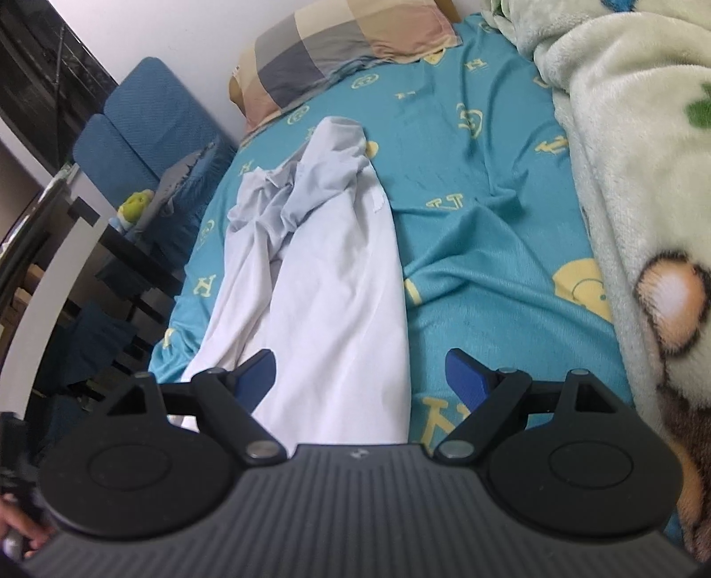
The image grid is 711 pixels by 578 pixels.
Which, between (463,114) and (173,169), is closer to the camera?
(463,114)

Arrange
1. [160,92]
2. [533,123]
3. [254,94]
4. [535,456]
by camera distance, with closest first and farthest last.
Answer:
[535,456], [533,123], [254,94], [160,92]

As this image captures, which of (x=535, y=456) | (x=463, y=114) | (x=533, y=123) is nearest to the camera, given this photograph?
(x=535, y=456)

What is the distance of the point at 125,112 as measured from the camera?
103.5cm

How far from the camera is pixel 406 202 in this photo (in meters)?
0.38

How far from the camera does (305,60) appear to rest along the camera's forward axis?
82.3 centimetres

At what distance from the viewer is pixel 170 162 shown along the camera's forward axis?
1.23m

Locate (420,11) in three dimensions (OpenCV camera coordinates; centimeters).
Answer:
(16.5, -75.6, 71.1)

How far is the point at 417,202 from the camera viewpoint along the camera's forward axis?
1.209 feet

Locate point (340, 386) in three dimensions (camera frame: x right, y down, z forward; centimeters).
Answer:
(-1.7, 8.3, 24.4)

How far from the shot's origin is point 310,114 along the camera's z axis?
2.471 feet

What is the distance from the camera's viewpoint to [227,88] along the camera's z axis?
1115mm

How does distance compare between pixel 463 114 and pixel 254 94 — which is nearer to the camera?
pixel 463 114

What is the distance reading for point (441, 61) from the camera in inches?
25.09

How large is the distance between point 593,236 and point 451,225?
0.12 m

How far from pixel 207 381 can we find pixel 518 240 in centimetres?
26.2

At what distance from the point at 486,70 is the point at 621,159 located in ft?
1.65

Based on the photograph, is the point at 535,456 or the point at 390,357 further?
the point at 390,357

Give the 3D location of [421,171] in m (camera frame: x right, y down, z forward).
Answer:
(0.074, -0.134, 0.405)

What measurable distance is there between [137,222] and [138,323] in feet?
2.08

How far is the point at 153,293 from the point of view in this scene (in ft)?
4.95

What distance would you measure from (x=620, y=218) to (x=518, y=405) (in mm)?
132

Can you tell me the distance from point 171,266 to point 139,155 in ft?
1.83
